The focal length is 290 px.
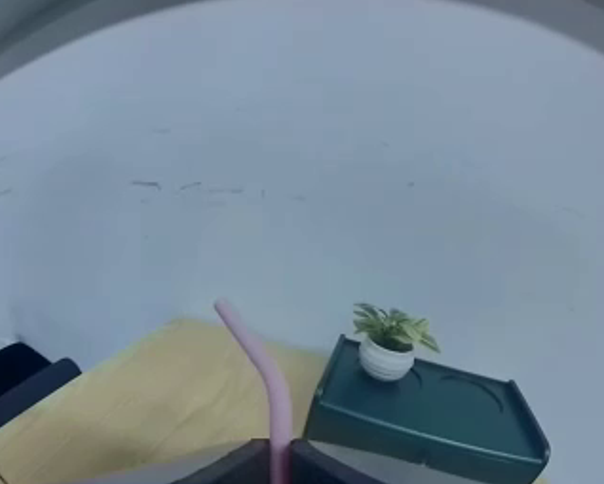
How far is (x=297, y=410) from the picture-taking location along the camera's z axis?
0.313m

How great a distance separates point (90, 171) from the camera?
534mm

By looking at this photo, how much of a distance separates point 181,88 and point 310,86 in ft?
0.746

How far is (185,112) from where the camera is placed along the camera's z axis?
18.51 inches

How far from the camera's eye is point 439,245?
0.403 metres

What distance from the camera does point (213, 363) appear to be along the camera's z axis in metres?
0.384

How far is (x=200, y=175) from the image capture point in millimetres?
478

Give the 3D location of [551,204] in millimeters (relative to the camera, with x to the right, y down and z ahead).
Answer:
(367, -70, 356)

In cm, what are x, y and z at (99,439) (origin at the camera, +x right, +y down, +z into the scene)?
(-20.8, 19.3, 20.9)

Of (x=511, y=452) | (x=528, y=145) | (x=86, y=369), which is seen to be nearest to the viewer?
(x=511, y=452)

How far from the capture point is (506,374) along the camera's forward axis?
0.391 m

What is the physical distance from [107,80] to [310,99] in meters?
0.429

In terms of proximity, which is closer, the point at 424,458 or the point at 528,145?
the point at 424,458

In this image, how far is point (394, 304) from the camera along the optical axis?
1.399 feet

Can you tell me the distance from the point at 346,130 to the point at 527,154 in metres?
0.265

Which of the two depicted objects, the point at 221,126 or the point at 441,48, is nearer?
the point at 441,48

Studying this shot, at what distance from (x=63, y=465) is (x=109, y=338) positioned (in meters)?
0.473
